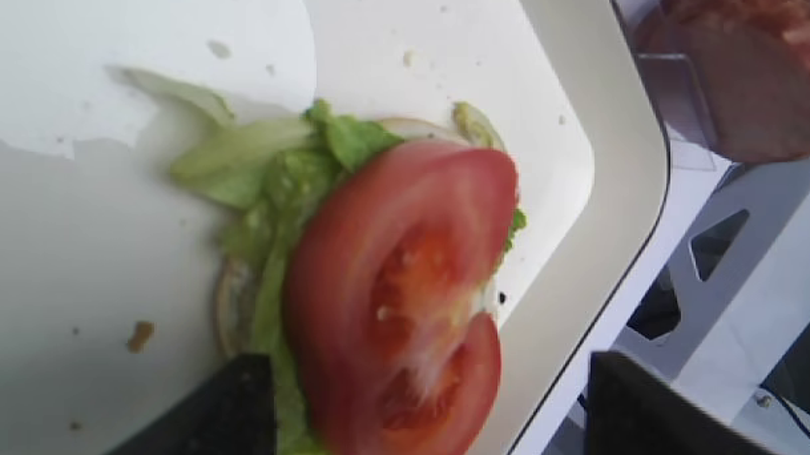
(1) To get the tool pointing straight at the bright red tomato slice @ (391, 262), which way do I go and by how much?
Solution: Left: 0.8 centimeters, then up: 1.7 centimeters.
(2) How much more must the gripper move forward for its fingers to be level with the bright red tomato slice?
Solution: 2.5 centimeters.
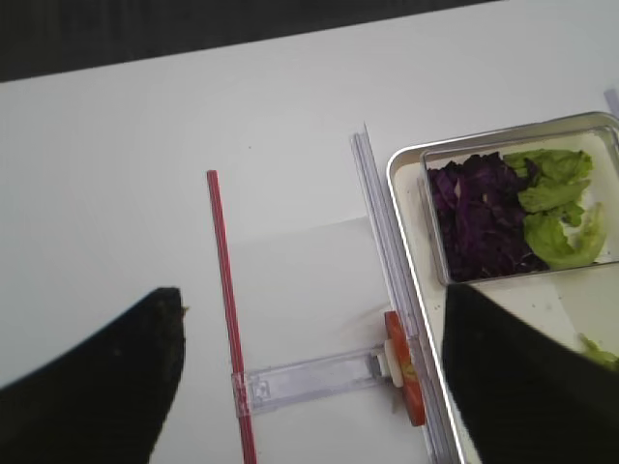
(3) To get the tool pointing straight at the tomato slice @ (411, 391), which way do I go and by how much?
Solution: Right: 8.5 centimeters, then down: 21.5 centimeters.
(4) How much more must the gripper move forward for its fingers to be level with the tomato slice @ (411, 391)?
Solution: 20.9 centimeters.
